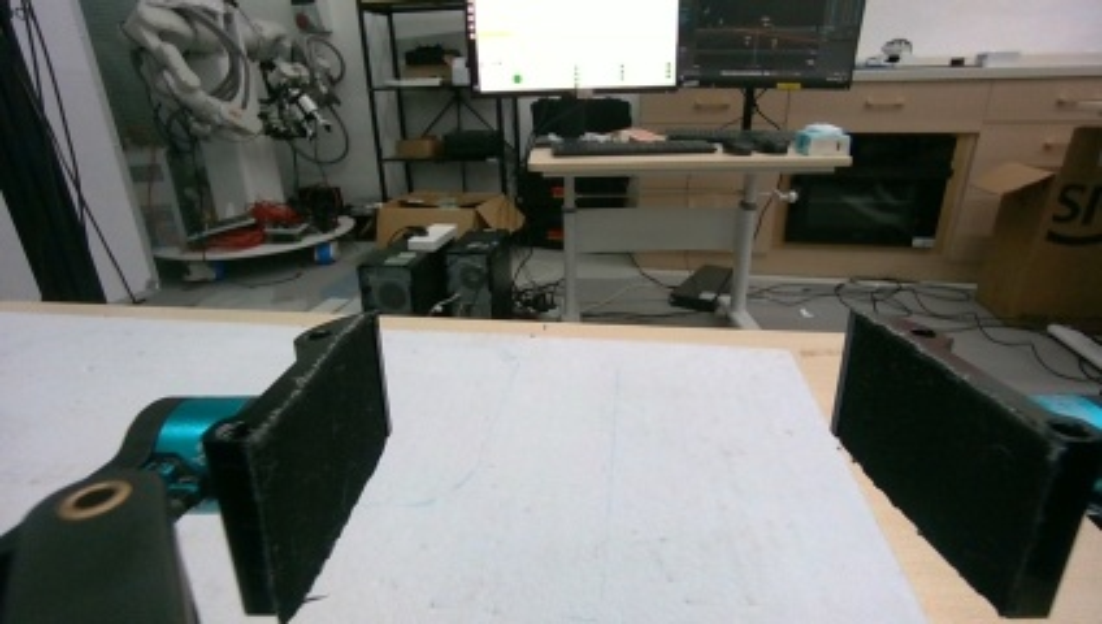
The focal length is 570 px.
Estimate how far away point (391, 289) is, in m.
1.634
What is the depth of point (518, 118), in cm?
316.4
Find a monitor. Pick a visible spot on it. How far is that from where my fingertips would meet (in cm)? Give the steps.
Where the fingertips would meet: at (596, 343), depth ≈ 11.2 cm
Monitor: at (567, 45), depth ≈ 164.8 cm
Forward = object depth − fingertip depth = 164.8 − 11.2 = 153.6 cm
Right of the fingertips ≈ 3.9 cm
Down from the fingertips ≈ -78.2 cm
Straight-line distance = √(forward² + right² + down²) = √(153.6² + 3.9² + (-78.2)²) = 172.4 cm
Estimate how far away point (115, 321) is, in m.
0.510
